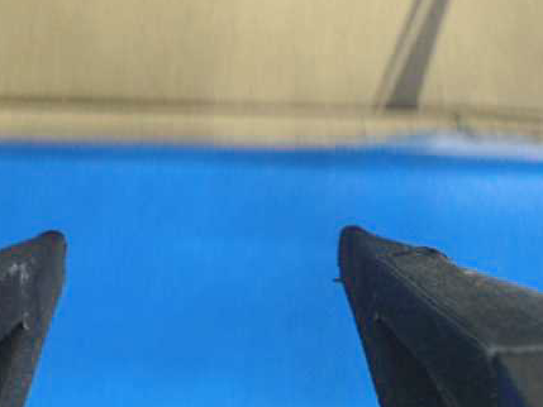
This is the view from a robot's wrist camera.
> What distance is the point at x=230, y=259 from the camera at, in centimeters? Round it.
Roughly 19 cm.
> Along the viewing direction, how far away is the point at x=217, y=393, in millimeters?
The depth is 193 mm.
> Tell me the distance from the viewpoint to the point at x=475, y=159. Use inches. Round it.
Maybe 7 in.
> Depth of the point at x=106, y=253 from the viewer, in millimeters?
Estimated at 187 mm.
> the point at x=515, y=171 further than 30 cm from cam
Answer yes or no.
no
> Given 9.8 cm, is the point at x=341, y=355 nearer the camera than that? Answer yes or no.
no
